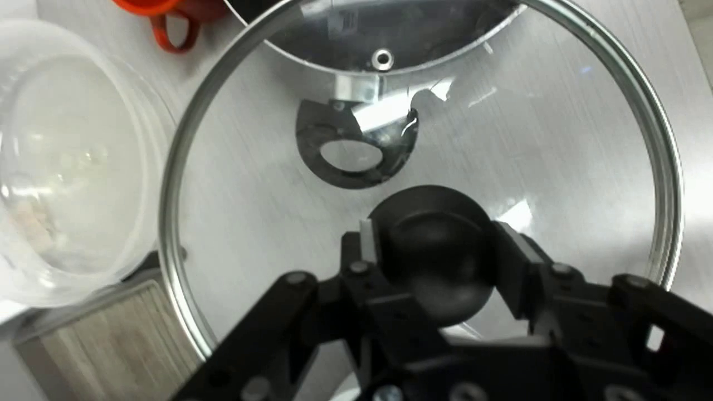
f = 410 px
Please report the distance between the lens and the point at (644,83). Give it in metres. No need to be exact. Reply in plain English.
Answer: In camera coordinates, the point at (644,83) has a depth of 0.19 m.
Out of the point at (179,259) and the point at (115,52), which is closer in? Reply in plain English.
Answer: The nearer to the camera, of the point at (179,259) and the point at (115,52), is the point at (179,259).
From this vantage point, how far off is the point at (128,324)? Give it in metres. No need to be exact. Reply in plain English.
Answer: The picture puts the point at (128,324) at a depth of 1.24 m.
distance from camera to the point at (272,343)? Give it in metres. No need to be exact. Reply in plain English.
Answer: The point at (272,343) is at a depth of 0.09 m.
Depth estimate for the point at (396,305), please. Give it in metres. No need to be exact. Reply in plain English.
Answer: The camera sees the point at (396,305) at a depth of 0.10 m.
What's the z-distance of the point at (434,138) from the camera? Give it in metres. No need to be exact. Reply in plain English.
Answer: Seen from the camera, the point at (434,138) lies at a depth of 0.36 m.
